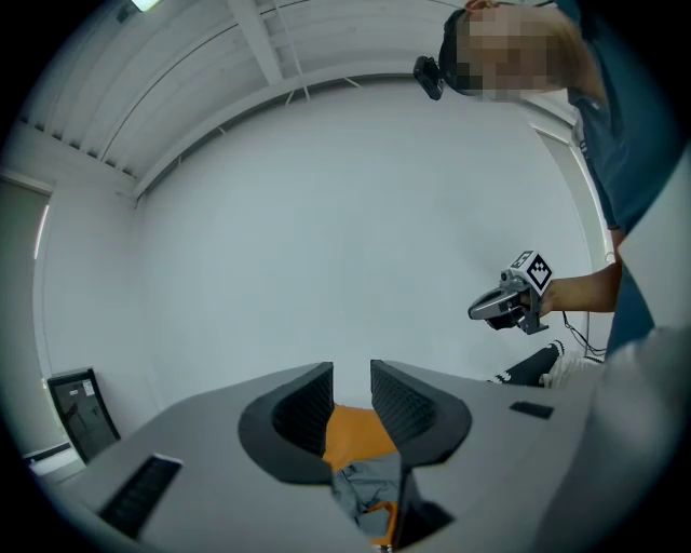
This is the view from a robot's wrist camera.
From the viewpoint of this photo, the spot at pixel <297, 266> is 734 millimetres away.
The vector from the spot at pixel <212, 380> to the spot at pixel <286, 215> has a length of 1085 millimetres.
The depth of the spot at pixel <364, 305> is 696 millimetres.
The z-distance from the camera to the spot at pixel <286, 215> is 749 millimetres.
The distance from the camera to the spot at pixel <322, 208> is 733 millimetres.
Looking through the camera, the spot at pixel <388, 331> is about 673 millimetres away.
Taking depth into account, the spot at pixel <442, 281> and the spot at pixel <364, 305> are 362 millimetres apart.
